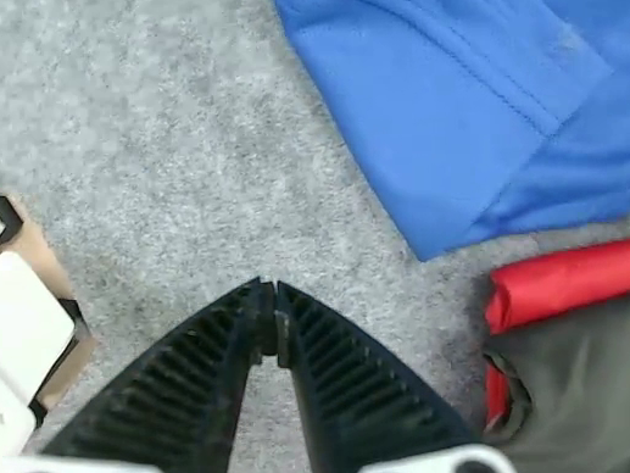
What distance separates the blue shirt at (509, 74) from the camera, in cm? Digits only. 19.6
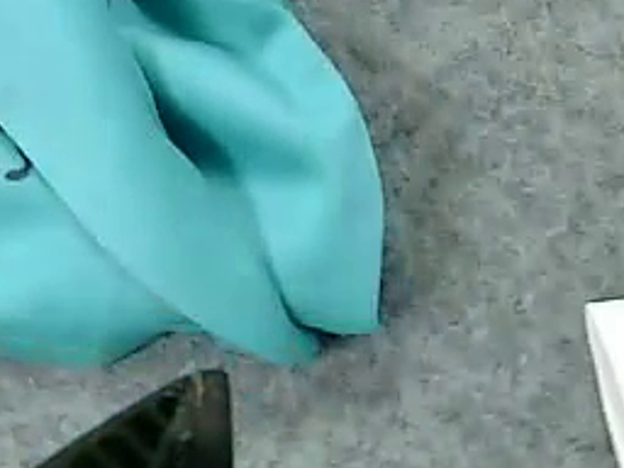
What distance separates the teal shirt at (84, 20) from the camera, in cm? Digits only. 24.4
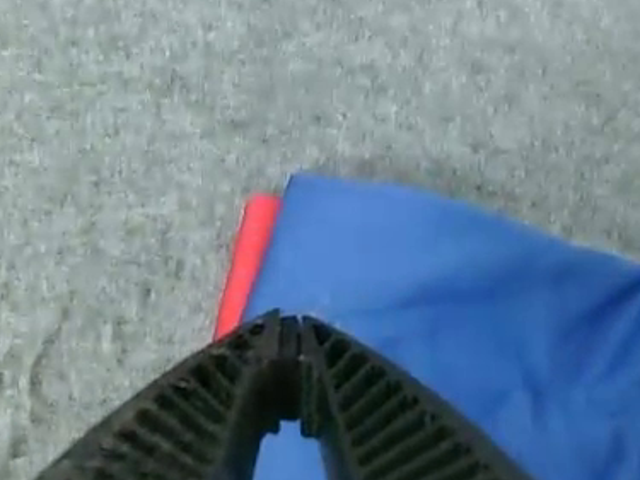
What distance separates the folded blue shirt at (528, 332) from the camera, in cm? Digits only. 27.4
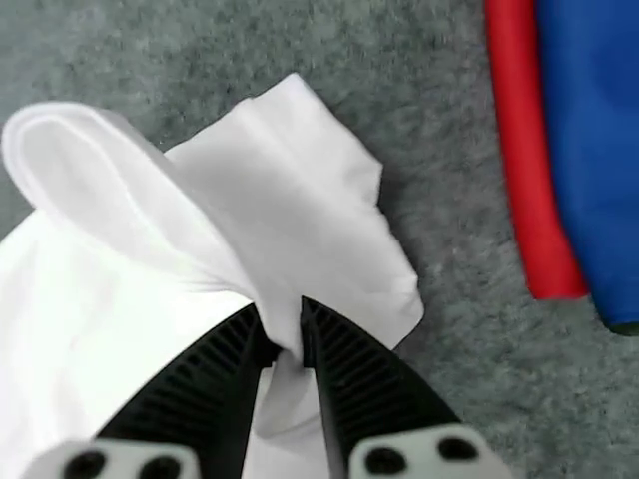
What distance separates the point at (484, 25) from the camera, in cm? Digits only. 18.9
